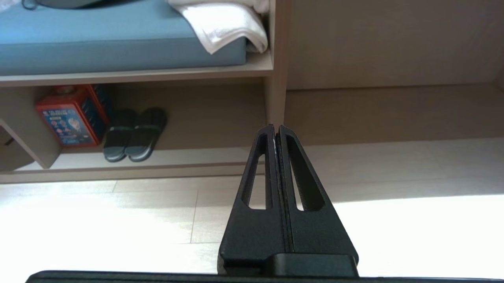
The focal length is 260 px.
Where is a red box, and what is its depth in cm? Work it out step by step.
Position in the image: (67, 109)
Edge pixels: (54, 133), (93, 104)
Apparent span = sqrt((93 - 54)**2 + (133 - 104)**2) = 49 px
True span ~ 17.0 cm
Depth = focal length * true span / apparent span = 260 * 17.0 / 49 = 90.2 cm
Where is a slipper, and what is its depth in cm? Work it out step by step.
Position in the image: (151, 122)
Edge pixels: (134, 128), (157, 140)
Apparent span = sqrt((157 - 134)**2 + (140 - 128)**2) = 26 px
True span ~ 10.0 cm
Depth = focal length * true span / apparent span = 260 * 10.0 / 26 = 100.0 cm
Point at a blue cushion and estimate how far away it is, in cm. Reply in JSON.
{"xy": [126, 35], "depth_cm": 62.4}
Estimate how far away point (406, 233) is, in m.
0.780
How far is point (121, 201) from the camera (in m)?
0.888
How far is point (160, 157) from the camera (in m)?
0.931
